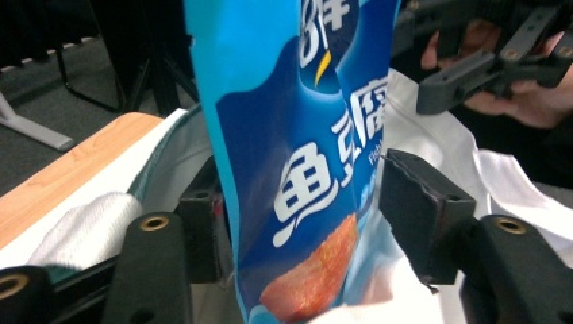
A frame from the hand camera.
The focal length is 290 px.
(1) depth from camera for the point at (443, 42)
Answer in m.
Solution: 0.215 m
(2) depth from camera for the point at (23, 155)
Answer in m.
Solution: 1.191 m
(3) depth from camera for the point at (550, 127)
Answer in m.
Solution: 0.235 m
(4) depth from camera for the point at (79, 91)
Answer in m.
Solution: 1.536 m
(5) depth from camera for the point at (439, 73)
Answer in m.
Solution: 0.173 m
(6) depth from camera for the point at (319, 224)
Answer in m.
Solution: 0.143 m
